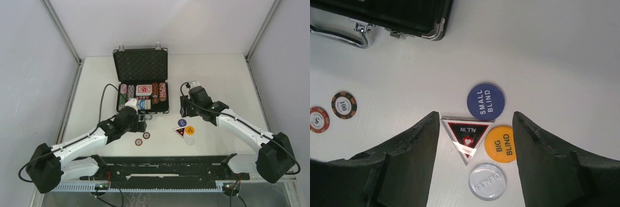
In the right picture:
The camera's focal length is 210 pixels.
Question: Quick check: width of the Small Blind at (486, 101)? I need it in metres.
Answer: Approx. 0.05m

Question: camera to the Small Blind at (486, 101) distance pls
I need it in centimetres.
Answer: Approx. 26cm

